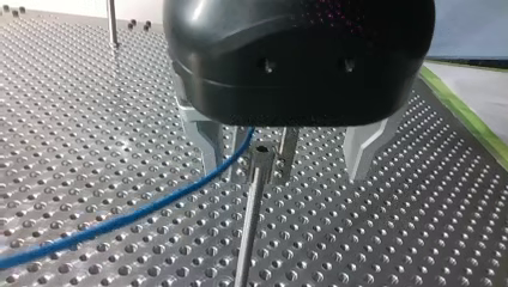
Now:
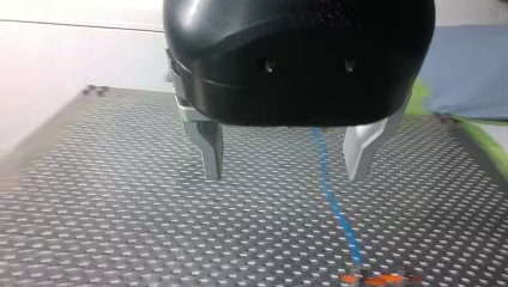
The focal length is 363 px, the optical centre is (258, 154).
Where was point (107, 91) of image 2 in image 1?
[25, 12]
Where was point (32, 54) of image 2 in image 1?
out of view
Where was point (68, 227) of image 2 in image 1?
out of view
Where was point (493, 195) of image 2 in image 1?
[427, 114]
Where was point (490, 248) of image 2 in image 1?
[422, 155]
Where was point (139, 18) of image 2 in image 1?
out of view
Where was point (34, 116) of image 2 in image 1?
out of view
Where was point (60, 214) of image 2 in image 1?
out of view
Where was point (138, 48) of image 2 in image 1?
out of view
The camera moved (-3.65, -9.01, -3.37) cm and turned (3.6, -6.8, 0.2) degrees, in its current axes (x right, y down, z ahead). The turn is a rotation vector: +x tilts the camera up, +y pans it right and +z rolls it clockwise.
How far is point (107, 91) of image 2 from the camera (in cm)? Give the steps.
In image 1: (25, 12)
Lens distortion: small
Without the rotation = (25, 12) rotated by (-3.6, 6.8, -0.2) degrees = (85, 46)
Shift in y = 46 − 91 = -45 px
Pixels from centre = 46 − 154 = -108 px
Depth = (focal length × move down − pixels from centre × move ahead) / shift = (363 × (-9.01) − (-108) × (-3.37)) / (-45) = (-3270.63 − 363.96) / (-45) = -3634.59 / (-45) = 80.8 cm
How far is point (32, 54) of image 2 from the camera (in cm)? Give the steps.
In image 1: out of view, so can't triangulate
Depth by eye ≈ 127.0 cm
